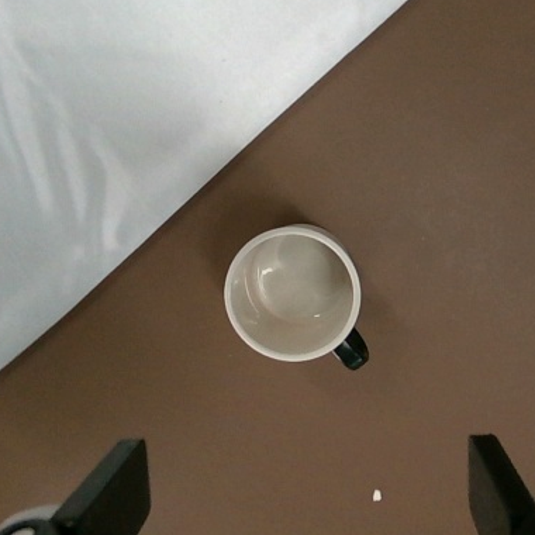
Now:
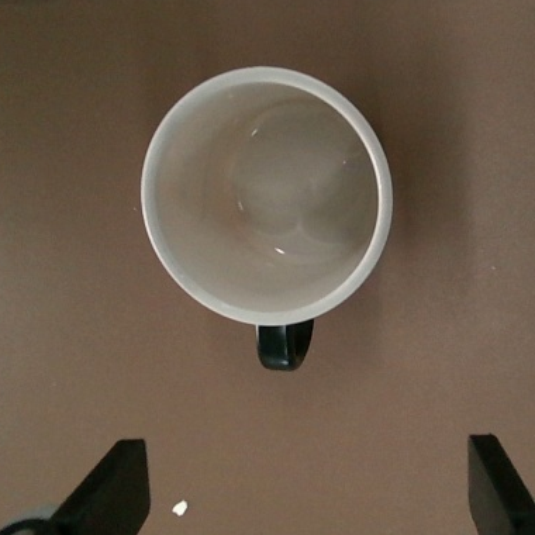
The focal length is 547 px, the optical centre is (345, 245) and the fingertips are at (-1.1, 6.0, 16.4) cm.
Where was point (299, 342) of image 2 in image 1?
[359, 345]
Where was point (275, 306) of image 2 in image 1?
[332, 335]
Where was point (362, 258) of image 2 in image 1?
[353, 289]
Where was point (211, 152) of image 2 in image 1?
[249, 295]
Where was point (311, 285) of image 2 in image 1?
[341, 316]
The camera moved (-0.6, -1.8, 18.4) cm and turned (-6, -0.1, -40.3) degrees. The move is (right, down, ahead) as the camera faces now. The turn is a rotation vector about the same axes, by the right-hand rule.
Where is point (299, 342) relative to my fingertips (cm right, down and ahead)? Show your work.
In image 1: (359, 345)
Lens distortion: small
Corrected for the turn = (359, 345) rotated by (6, 0.1, 40.3) degrees = (312, 277)
Shift in y = 277 - 342 = -65 px
Pixels from centre = 277 - 245 = 32 px
Depth = (focal length * move down - pixels from centre * move ahead) / shift = (547 * (-1.8) - 32 * 18.4) / (-65) = (-984.6 - 588.8) / (-65) = -1573.4 / (-65) = 24.2 cm
Right of the camera = (x - centre x) * depth / focal length = (299 - 345) * 24.2 / 547 = -2.0 cm
Down from the camera = (y - centre y) * depth / focal length = (342 - 245) * 24.2 / 547 = 4.3 cm
Offset = (right, down, depth) - fingertips = (-2.0, 4.3, 24.2) - (-1.1, 6.0, 16.4) = (-0.9, -1.7, 7.8) cm
Between the fingers? no
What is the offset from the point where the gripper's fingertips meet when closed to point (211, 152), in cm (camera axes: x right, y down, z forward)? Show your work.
In image 1: (249, 295)
Lens distortion: small
Corrected for the turn = (249, 295) rotated by (6, 0.1, 40.3) degrees = (259, 168)
Shift in x = 259 - 211 = 48 px
Pixels from centre = 259 - 345 = -86 px
Depth = (focal length * move right - pixels from centre * move ahead) / shift = (547 * (-0.6) - (-86) * 18.4) / 48 = (-328.2 - (-1582.4)) / 48 = 1254.2 / 48 = 26.1 cm
Right of the camera = (x - centre x) * depth / focal length = (211 - 345) * 26.1 / 547 = -6.4 cm
Down from the camera = (y - centre y) * depth / focal length = (152 - 245) * 26.1 / 547 = -4.4 cm
Offset = (right, down, depth) - fingertips = (-6.4, -4.4, 26.1) - (-1.1, 6.0, 16.4) = (-5.3, -10.4, 9.7) cm
Between the fingers? no
